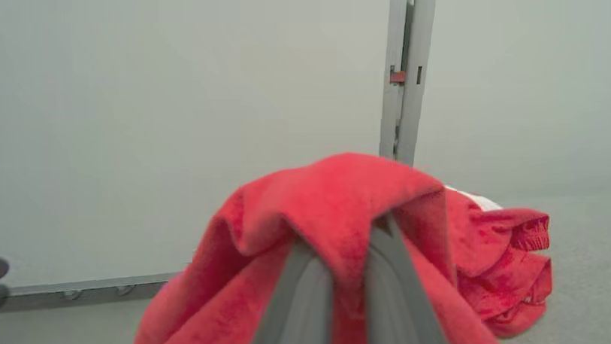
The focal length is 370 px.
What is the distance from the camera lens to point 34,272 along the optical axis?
0.75 m

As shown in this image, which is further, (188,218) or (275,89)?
(188,218)

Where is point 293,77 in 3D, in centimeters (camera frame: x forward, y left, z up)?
(64.6, 2.0, 16.7)

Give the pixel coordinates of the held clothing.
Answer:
(322,209)

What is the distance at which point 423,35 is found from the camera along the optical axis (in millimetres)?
638

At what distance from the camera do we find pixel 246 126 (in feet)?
2.21

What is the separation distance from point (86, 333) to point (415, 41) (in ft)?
2.75

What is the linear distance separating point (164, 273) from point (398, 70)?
61.4 cm

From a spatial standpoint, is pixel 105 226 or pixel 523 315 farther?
pixel 105 226

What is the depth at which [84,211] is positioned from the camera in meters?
0.71

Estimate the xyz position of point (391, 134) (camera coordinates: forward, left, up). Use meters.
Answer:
(0.714, -0.170, 0.073)

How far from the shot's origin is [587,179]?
0.79 meters

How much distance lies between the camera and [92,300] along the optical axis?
83.4 centimetres

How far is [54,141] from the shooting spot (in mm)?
648

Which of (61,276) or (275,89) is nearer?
(275,89)

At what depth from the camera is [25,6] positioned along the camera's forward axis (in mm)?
552

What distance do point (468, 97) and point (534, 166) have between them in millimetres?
239

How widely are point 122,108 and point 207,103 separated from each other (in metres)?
0.14
